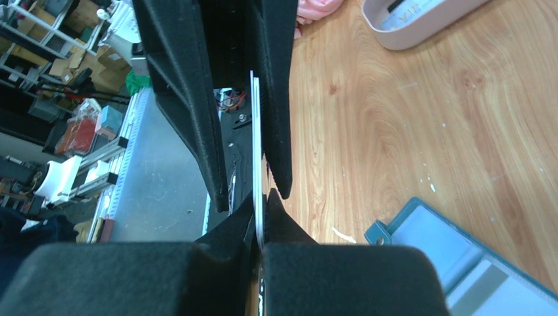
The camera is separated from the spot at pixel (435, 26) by 13.1 in.
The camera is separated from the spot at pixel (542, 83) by 10.3 in.
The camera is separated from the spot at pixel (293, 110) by 17.6 in.
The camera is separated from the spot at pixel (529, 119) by 10.1 in.
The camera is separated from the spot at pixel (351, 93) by 15.4 in.
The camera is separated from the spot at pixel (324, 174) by 14.5 in.
